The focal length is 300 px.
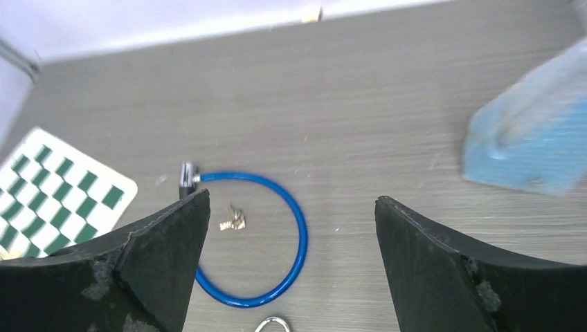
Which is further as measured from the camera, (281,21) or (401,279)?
(281,21)

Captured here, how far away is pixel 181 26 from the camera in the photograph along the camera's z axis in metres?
0.645

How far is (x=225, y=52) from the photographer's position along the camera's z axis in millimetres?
607

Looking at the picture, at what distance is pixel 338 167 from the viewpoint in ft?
1.473

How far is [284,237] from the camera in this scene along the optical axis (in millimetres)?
423

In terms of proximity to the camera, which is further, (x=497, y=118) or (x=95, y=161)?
(x=95, y=161)

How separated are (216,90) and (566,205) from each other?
55.8 centimetres

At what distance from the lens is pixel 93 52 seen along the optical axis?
711 millimetres

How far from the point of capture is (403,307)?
0.111 m

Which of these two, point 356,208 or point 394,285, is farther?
point 356,208

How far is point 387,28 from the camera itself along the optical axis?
0.537m

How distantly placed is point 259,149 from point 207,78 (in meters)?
0.207

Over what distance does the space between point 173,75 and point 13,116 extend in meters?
0.411

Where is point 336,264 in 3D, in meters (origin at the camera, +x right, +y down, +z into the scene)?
(0.055, 0.128, 0.393)

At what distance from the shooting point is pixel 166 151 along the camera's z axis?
535 mm

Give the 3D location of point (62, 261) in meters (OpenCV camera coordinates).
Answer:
(-0.051, 0.021, 0.064)

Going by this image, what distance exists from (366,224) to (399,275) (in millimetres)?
299
